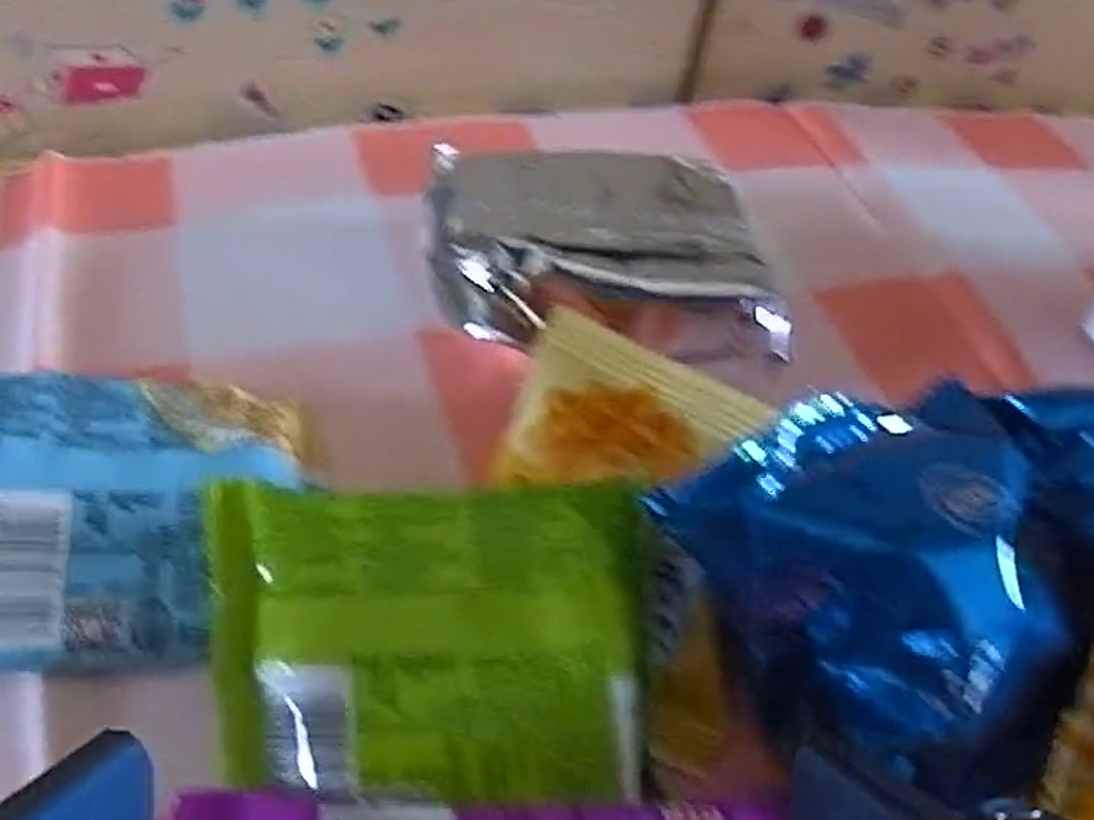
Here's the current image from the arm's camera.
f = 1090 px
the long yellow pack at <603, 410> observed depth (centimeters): 22.9
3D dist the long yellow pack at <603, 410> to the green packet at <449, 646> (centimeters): 6.8
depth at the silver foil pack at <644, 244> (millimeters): 250
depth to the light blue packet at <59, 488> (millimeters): 202
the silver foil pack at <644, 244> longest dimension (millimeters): 82
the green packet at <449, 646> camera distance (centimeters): 18.6
